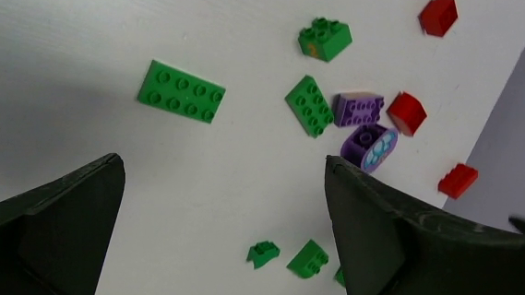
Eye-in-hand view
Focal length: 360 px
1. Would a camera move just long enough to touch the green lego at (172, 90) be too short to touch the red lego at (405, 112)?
yes
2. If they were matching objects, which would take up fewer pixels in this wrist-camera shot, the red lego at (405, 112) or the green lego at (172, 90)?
the red lego
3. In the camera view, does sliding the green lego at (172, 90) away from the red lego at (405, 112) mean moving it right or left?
left
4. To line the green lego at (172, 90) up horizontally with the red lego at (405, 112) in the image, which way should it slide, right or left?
right
